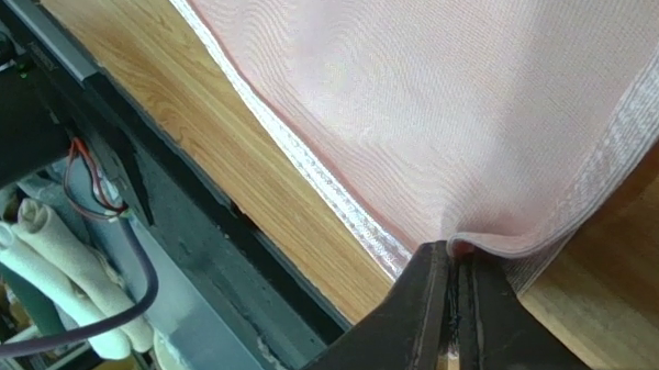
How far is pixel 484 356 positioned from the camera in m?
0.085

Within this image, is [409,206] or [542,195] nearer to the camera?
[542,195]

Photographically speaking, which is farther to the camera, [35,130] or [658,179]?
[35,130]

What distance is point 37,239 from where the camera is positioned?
0.810 m

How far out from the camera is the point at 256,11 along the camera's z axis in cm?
17.8

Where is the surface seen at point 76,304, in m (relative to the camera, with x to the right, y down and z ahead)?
(-0.287, 0.139, 0.886)

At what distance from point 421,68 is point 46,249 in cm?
76.4

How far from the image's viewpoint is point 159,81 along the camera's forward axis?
0.293m

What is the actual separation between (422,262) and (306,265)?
13.6cm

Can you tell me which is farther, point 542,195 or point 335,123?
point 335,123

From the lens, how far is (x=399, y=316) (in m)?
0.101

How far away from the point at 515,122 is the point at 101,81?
1.119 ft

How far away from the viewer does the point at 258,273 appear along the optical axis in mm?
326

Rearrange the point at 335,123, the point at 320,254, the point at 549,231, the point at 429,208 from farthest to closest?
the point at 320,254 → the point at 335,123 → the point at 429,208 → the point at 549,231

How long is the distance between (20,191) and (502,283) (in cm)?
82.1

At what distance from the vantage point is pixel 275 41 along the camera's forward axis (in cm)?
17.8

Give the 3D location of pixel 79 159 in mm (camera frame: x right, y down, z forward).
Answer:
(-156, -16, 487)

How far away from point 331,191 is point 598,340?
79 mm

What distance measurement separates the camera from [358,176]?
6.80 inches

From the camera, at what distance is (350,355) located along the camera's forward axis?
0.088 m

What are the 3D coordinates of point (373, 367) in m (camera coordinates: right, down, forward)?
(0.006, 0.021, 0.084)

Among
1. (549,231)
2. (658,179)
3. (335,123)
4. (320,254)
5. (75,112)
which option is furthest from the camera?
(75,112)

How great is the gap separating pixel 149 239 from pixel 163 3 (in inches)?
11.84
